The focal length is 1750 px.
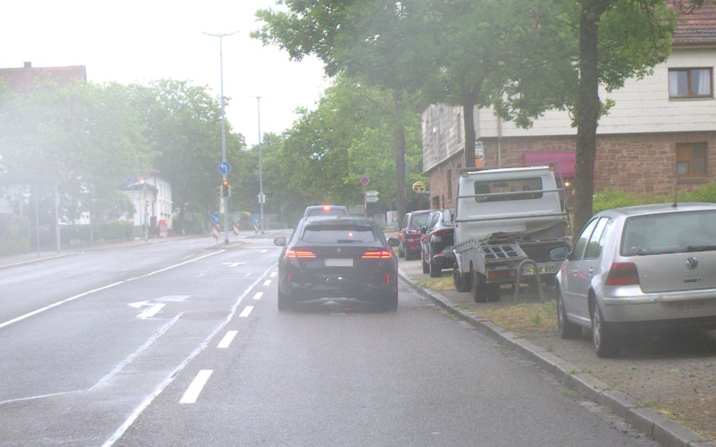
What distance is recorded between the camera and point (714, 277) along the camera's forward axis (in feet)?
53.2

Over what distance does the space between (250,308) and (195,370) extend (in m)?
10.4

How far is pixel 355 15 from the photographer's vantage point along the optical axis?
113 ft

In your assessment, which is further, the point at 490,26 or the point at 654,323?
the point at 490,26

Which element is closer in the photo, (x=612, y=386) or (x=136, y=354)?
(x=612, y=386)

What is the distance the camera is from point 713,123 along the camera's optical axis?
193 ft

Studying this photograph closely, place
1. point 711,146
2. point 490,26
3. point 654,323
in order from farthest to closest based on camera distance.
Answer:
point 711,146, point 490,26, point 654,323

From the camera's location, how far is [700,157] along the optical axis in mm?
59260

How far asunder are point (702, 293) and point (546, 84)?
1774 cm

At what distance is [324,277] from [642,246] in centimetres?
1057

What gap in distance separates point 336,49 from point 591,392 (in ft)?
71.9

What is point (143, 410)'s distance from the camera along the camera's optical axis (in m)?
13.6

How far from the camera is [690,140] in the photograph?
194 ft

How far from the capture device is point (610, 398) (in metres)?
14.0

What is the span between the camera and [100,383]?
15.9 meters

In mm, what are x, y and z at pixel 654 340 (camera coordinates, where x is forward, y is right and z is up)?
(16493, 2806, -1103)

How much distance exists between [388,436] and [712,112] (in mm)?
48263

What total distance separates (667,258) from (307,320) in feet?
33.1

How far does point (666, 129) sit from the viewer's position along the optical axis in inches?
2310

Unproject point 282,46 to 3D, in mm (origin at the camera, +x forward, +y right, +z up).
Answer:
(35970, -1551, 3606)

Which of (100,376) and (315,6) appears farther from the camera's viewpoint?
(315,6)

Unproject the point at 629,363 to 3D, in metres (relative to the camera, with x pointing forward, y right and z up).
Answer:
(16.26, 2.53, -1.30)

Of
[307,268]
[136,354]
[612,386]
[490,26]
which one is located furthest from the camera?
[490,26]
